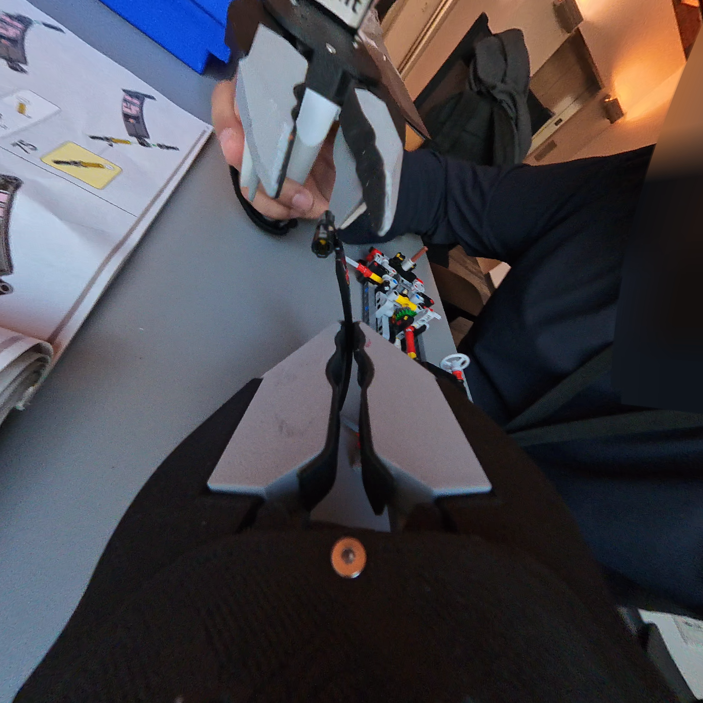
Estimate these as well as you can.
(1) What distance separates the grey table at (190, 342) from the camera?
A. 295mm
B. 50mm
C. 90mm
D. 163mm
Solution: D.
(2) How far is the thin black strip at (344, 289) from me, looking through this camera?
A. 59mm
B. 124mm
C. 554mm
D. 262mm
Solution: B.
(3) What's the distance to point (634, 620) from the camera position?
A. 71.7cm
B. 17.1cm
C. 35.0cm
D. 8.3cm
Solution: C.
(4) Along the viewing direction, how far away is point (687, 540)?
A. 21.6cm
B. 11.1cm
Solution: A.
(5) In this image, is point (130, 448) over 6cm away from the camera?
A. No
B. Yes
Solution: B.
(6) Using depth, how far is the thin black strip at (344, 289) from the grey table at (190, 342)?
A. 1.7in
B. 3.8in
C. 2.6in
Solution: B.
